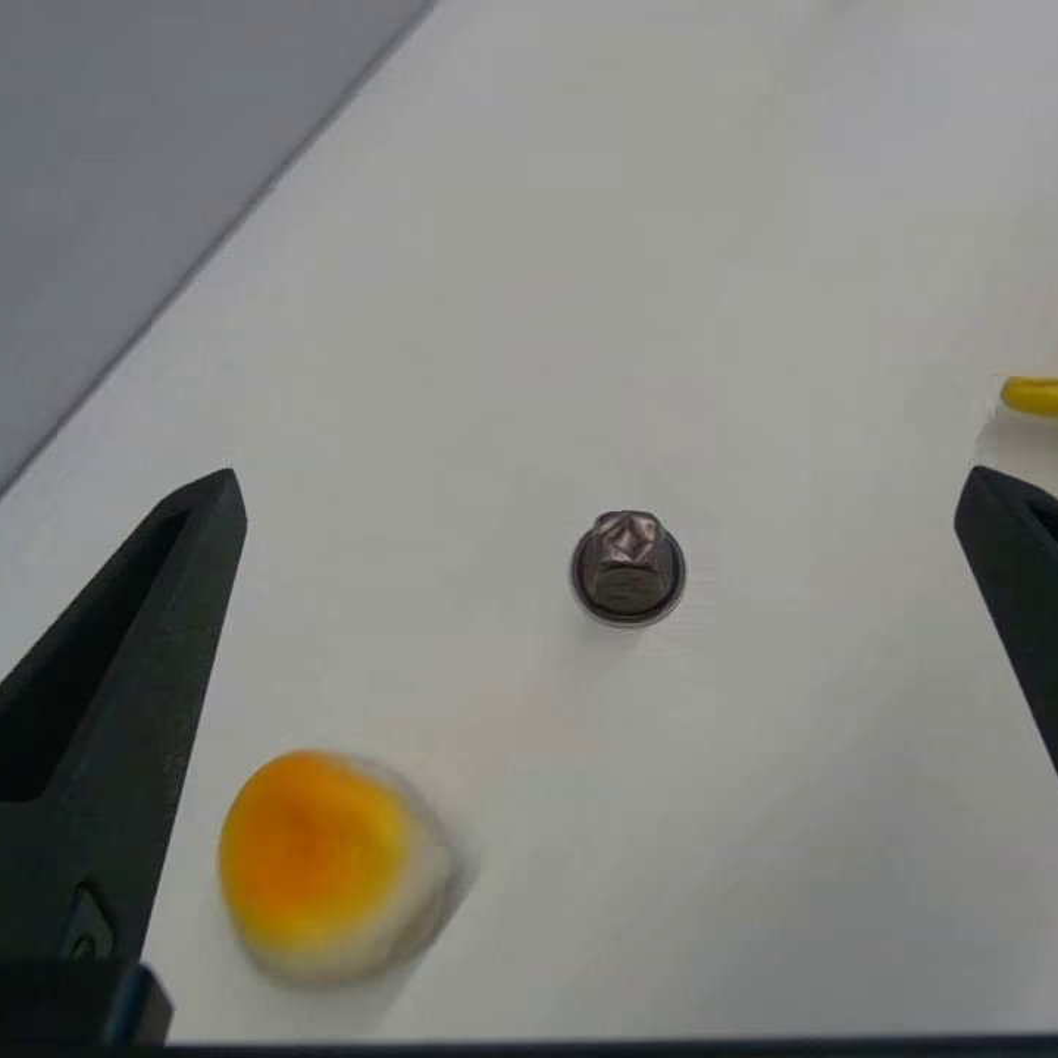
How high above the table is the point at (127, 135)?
Approx. 68 millimeters.
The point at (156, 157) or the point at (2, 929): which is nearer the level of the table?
The point at (156, 157).
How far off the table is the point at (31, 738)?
Approx. 213 millimeters.
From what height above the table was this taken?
Approx. 288 millimeters.
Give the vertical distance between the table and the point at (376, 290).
Approx. 0 millimeters.
